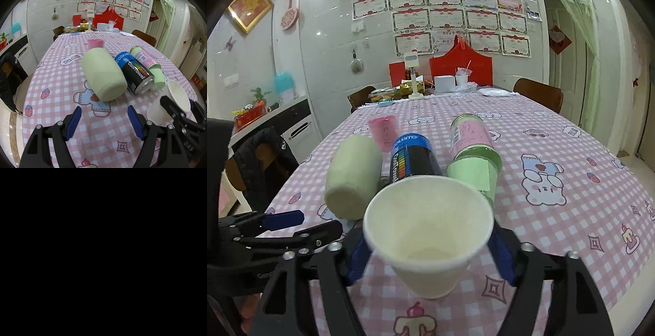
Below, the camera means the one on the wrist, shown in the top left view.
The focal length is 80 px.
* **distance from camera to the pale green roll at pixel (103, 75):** 13.0 cm
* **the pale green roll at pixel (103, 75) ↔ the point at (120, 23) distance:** 114.3 cm
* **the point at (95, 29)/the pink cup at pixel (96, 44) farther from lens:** the point at (95, 29)
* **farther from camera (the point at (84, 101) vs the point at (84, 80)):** the point at (84, 80)
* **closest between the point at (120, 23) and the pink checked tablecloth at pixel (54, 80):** the pink checked tablecloth at pixel (54, 80)
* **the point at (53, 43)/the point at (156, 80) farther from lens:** the point at (53, 43)
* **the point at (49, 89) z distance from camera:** 16.9 cm
